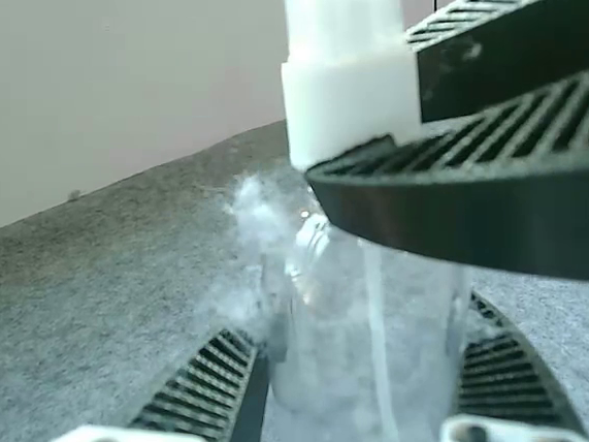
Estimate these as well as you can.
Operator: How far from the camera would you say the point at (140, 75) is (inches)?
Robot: roughly 19.2 inches
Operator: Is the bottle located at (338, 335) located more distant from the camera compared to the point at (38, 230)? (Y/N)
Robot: N
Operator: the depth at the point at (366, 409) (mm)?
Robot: roughly 105 millimetres
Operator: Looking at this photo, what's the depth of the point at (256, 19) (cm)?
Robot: roughly 56.8 centimetres
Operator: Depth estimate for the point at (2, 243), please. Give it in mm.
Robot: roughly 434 millimetres
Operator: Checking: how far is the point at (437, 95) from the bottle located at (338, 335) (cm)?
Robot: roughly 5.6 centimetres
